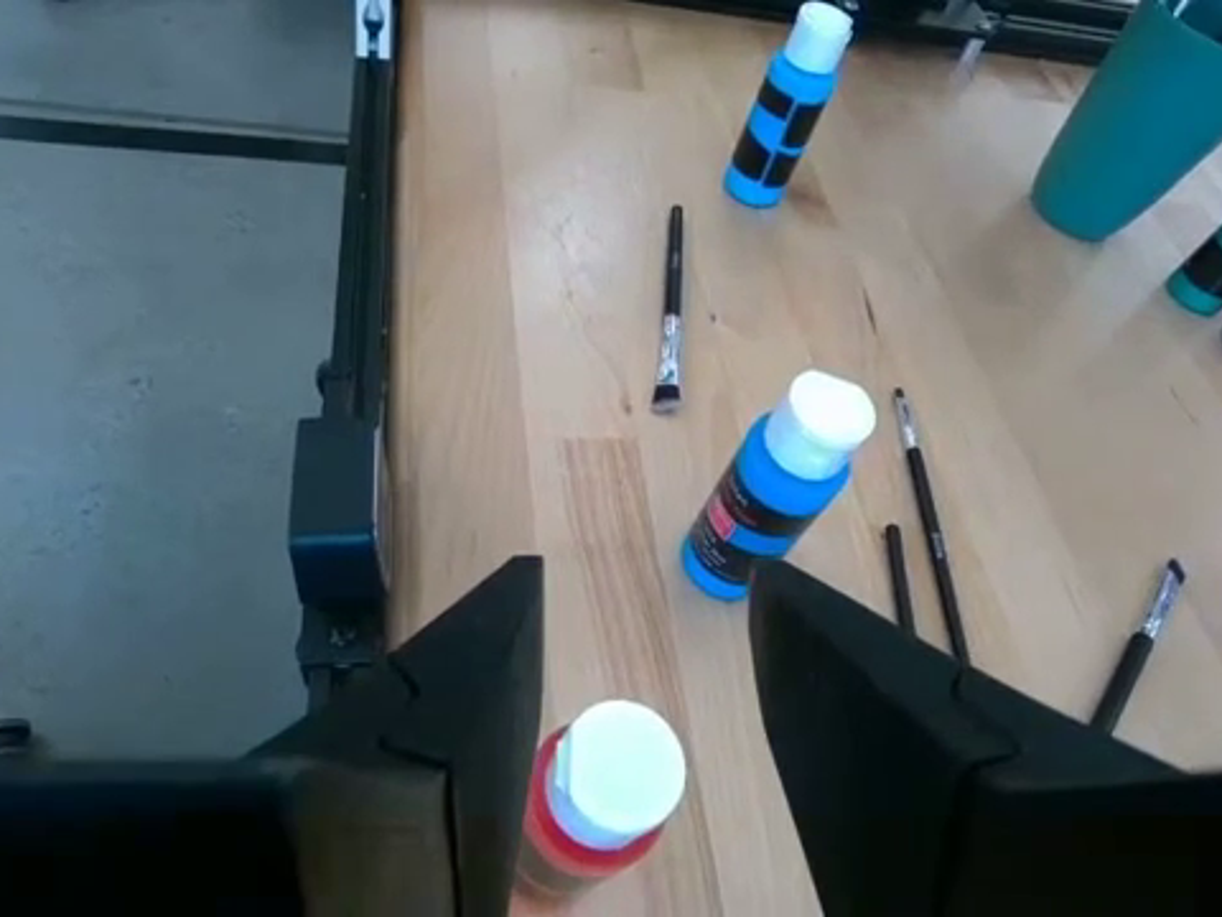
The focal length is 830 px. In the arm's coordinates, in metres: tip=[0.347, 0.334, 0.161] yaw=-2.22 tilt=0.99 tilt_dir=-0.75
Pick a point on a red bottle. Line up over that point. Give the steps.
Red bottle: pixel (596, 793)
Going straight down, the gripper lands at: (577, 754)
Offset right in the image ≈ 0.004 m
Offset up in the image ≈ -0.007 m
Image right, in the arm's axes = (cos(yaw), sin(yaw)) = (cos(-2.22), sin(-2.22)) = (-0.605, -0.797)
Image up, in the arm's axes = (-sin(yaw), cos(yaw)) = (0.797, -0.605)
Move = offset right · image right + offset up · image up = 0.004 · (-0.605, -0.797) + (-0.007) · (0.797, -0.605) = (-0.008, 0.001) m
New position = tip + move = (0.347, 0.334) + (-0.008, 0.001) = (0.339, 0.335) m
Length of the move = √((-0.008)² + 0.001²) = 0.008 m
Lined up already (within 0.02 m)? 0.008 < 0.02, so yes
